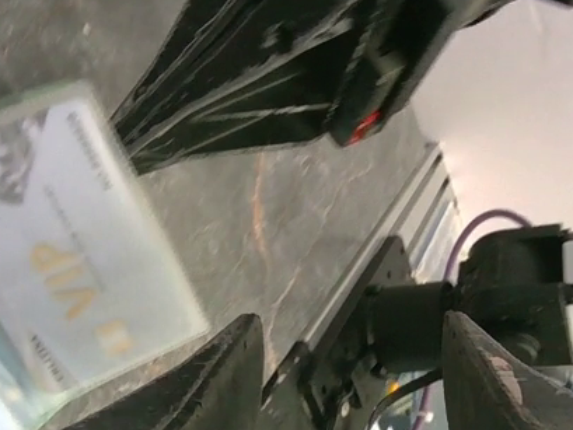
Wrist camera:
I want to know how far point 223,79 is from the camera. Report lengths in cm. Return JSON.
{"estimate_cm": 18.3}
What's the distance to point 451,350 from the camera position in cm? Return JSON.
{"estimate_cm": 12.8}
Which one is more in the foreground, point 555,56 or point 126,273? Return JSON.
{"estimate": "point 126,273"}
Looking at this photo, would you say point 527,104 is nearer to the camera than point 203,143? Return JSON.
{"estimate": false}
